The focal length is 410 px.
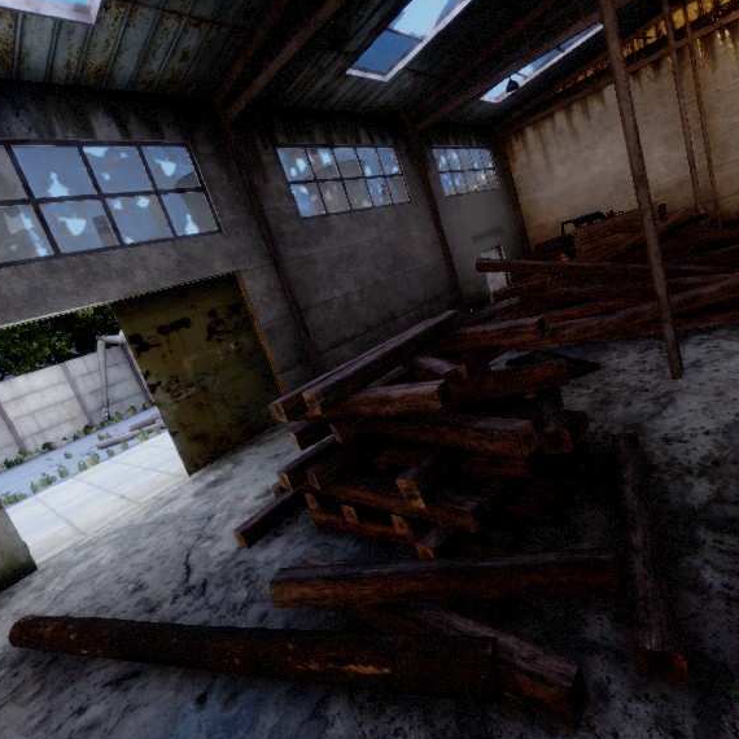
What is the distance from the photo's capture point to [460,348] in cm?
548

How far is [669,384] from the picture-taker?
5766 millimetres

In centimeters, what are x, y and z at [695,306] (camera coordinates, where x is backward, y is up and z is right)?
(-718, 112, 575)

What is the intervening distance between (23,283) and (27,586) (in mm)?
4860

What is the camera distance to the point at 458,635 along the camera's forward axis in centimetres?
281

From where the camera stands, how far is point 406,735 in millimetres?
2640

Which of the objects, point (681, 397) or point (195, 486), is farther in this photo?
point (195, 486)

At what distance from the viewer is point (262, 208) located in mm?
10306

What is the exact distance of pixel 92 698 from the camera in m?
3.86

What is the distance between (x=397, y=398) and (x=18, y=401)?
23.3 m

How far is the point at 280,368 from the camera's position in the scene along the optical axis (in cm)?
1058

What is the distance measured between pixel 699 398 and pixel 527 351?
14.5 ft

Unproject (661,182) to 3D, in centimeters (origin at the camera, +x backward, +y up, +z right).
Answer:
(-1753, 813, 1266)

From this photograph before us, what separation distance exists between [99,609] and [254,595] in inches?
90.4

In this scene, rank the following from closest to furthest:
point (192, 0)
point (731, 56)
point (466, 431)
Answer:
point (466, 431) → point (192, 0) → point (731, 56)

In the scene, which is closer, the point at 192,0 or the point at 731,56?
the point at 192,0

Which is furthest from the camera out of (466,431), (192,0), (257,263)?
(257,263)

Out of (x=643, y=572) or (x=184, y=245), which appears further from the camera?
(x=184, y=245)

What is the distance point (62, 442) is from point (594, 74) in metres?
29.4

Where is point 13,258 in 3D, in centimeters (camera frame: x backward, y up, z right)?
(-7985, 2123, -6772)

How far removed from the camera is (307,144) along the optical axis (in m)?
11.9

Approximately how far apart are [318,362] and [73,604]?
273 inches

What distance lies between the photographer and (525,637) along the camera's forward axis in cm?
298
